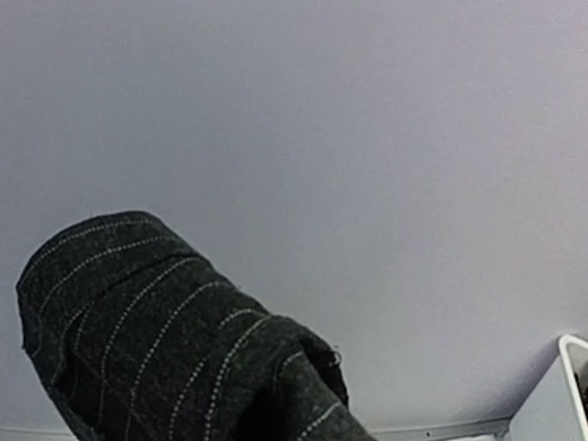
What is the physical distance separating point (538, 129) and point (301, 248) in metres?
0.218

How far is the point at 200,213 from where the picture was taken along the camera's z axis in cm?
36.2

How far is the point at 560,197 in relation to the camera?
18.07 inches

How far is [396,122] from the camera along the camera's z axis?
36.2 cm

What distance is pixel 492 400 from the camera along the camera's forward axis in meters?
0.663

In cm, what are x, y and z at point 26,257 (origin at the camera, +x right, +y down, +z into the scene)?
(-18.8, 2.5, 34.1)

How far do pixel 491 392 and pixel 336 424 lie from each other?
0.645 metres

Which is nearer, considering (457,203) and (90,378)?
(90,378)

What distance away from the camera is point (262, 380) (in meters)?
0.094

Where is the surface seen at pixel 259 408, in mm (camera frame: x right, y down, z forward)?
(-6, 35, 93)

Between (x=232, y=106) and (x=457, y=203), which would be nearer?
(x=232, y=106)

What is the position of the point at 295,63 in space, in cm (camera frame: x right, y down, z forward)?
(0.2, -9.6, 31.7)

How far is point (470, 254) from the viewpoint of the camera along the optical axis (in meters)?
0.467

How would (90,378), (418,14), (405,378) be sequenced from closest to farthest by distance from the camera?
(90,378) → (418,14) → (405,378)

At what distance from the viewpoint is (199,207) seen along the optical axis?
35.9 cm

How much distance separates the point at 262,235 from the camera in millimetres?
387

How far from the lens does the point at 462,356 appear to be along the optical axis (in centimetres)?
57.0

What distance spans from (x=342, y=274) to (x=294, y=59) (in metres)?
0.191

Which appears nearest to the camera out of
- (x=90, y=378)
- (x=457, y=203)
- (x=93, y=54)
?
(x=90, y=378)

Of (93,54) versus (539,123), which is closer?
(93,54)

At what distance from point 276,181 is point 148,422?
27.5 cm

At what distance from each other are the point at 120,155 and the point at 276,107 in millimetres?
103

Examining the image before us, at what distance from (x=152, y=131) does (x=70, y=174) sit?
0.197ft
